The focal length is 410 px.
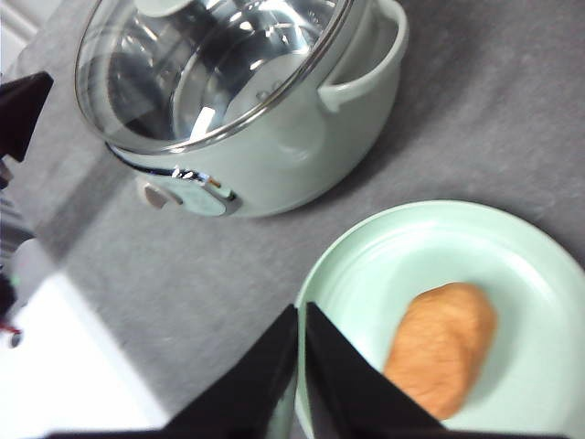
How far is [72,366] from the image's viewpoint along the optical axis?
0.413m

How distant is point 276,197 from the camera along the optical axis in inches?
12.71

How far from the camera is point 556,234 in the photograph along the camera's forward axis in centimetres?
28.7

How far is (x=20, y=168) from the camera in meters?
0.575

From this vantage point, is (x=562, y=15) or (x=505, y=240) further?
(x=562, y=15)

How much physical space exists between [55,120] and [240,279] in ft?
1.337

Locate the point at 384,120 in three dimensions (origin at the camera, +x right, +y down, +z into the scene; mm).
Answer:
(67, -78, 330)

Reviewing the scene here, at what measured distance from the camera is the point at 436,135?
1.140 feet

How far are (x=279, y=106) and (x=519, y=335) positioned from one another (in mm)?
213

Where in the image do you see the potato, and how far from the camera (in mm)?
[441,347], 240 mm

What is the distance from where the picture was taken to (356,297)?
32.1 centimetres

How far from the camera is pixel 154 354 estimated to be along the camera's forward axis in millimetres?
382

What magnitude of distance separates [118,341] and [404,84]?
36.4 centimetres

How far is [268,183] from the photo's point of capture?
1.000ft

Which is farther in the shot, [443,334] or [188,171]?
[188,171]

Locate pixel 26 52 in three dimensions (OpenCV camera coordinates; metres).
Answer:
(-0.457, -0.277, 0.690)

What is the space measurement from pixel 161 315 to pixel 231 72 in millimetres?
251

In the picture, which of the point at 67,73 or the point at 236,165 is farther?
the point at 67,73

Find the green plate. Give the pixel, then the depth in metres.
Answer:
(512, 264), 0.283 metres
